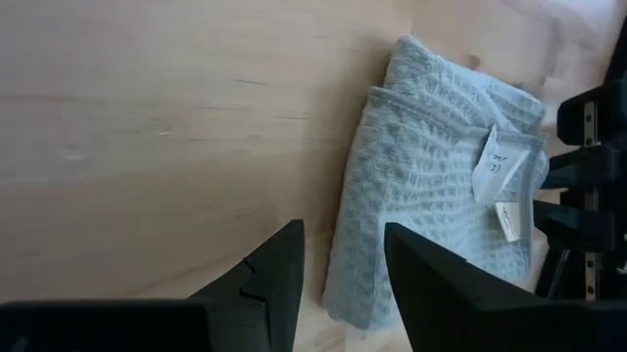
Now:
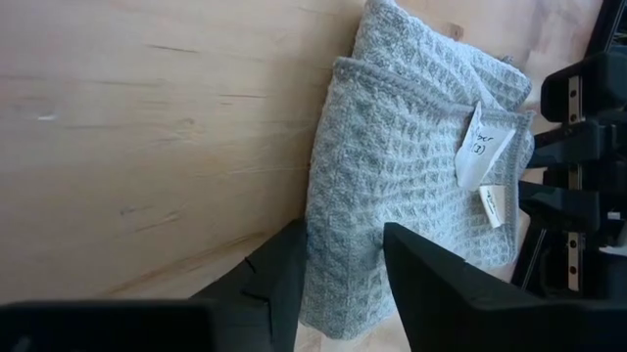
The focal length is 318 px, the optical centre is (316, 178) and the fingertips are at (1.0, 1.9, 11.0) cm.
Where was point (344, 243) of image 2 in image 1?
[372, 242]
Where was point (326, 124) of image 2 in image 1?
[361, 141]
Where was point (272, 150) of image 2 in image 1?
[314, 162]
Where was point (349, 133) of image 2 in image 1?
[380, 149]
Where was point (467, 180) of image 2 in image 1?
[483, 196]
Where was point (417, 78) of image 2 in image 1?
[439, 105]
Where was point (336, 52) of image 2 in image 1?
[371, 82]
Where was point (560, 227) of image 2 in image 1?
[577, 247]
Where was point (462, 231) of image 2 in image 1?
[479, 244]
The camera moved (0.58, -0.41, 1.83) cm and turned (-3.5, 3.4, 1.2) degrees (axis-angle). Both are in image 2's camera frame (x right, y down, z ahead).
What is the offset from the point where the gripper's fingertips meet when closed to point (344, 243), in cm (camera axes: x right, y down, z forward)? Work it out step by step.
Same point in image 1: (372, 242)
Lens distortion: small
Without the rotation = (372, 242) rotated by (3.5, -3.4, -1.2) degrees = (353, 221)
Shift in y = 221 - 243 = -22 px
Pixels from centre = 221 - 178 = 43 px
Depth = (focal length × move down - pixels from centre × move ahead) / shift = (318 × (-0.41) - 43 × 1.83) / (-22) = (-130.38 - 78.69) / (-22) = -209.07 / (-22) = 9.5 cm
Right of the camera = (x - centre x) × depth / focal length = (344 - 316) × 9.5 / 318 = 0.8 cm
Down from the camera = (y - centre y) × depth / focal length = (243 - 178) × 9.5 / 318 = 1.9 cm
From the fingertips = (right, down, depth) - fingertips = (0.8, 1.9, 9.5) - (1.0, 1.9, 11.0) = (-0.2, 0.0, -1.5) cm
Would the fingertips close on that exact spot? yes
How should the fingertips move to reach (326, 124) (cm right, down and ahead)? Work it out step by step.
Same point in image 1: (361, 141)
Lens distortion: small
Without the rotation = (361, 141) rotated by (3.5, -3.4, -1.2) degrees = (341, 121)
Shift in x = 341 - 326 = 15 px
Pixels from centre = 341 - 316 = 25 px
Depth = (focal length × move right - pixels from centre × move ahead) / shift = (318 × 0.58 - 25 × 1.83) / 15 = (184.44 - 45.75) / 15 = 138.69 / 15 = 9.2 cm
Right of the camera = (x - centre x) × depth / focal length = (326 - 316) × 9.2 / 318 = 0.3 cm
Down from the camera = (y - centre y) × depth / focal length = (124 - 178) × 9.2 / 318 = -1.6 cm
From the fingertips = (right, down, depth) - fingertips = (0.3, -1.6, 9.2) - (1.0, 1.9, 11.0) = (-0.7, -3.5, -1.8) cm
Would the fingertips close on that exact spot? no
